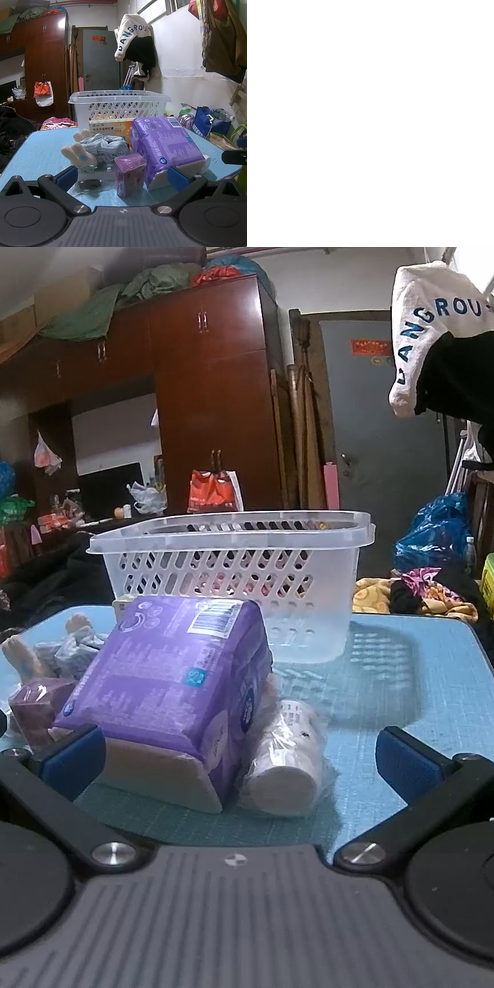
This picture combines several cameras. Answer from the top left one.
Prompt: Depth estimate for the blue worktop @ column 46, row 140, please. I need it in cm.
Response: Looks like 38.9 cm.

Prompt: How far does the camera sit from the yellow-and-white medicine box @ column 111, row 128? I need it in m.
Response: The camera is 0.348 m from the yellow-and-white medicine box @ column 111, row 128.

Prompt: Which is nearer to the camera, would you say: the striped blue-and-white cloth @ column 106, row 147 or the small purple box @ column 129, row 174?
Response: The nearer one is the small purple box.

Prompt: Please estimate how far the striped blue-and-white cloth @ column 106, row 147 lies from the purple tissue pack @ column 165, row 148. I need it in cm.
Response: About 9.8 cm apart.

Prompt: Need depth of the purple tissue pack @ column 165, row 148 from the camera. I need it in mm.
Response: The purple tissue pack @ column 165, row 148 sits about 207 mm away.

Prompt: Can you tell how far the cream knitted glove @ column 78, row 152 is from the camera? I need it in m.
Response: Roughly 0.222 m.

